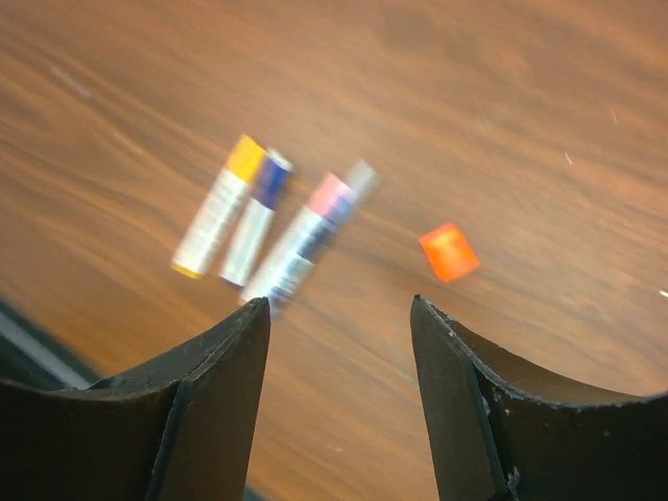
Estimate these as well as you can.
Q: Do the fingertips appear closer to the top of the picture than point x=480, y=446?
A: yes
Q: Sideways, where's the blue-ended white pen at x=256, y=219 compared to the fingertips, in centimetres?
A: 6.5 to the left
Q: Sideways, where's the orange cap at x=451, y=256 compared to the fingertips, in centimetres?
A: 7.3 to the right
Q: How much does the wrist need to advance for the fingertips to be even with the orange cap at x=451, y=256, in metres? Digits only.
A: 0.092
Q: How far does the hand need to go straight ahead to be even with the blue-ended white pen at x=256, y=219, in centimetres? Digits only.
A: 14.2
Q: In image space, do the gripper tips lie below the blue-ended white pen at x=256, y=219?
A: yes
